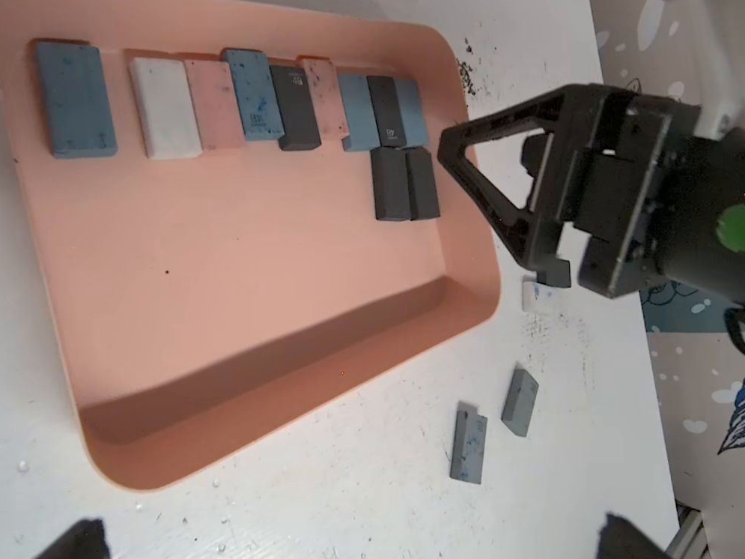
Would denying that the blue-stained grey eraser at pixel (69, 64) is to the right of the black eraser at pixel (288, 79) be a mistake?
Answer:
no
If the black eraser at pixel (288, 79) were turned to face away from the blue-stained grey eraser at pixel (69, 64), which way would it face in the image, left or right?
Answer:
right
